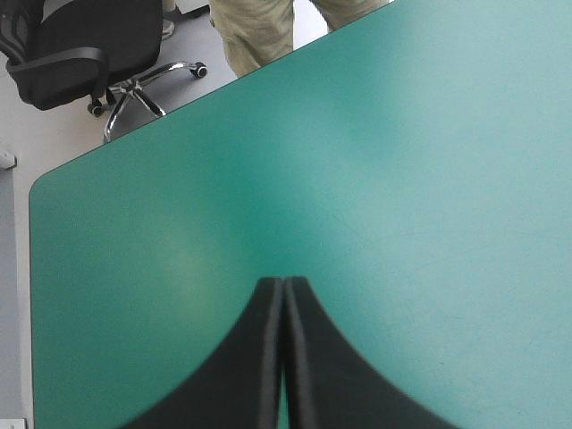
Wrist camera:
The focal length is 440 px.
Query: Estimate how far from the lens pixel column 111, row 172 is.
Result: 66.2 centimetres
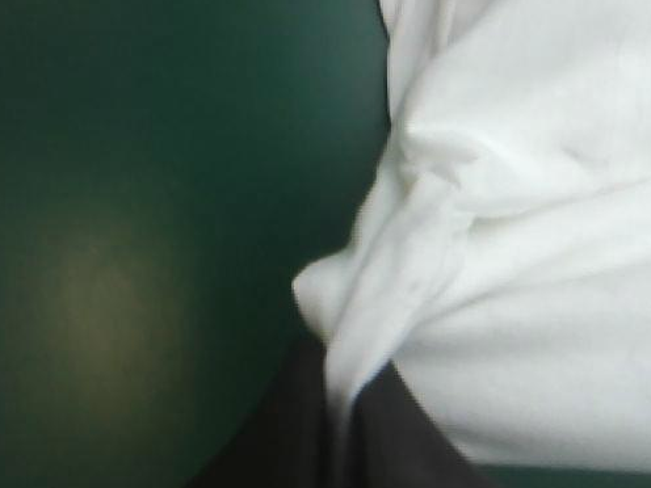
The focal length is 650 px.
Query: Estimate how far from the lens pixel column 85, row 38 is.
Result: 19.5 centimetres
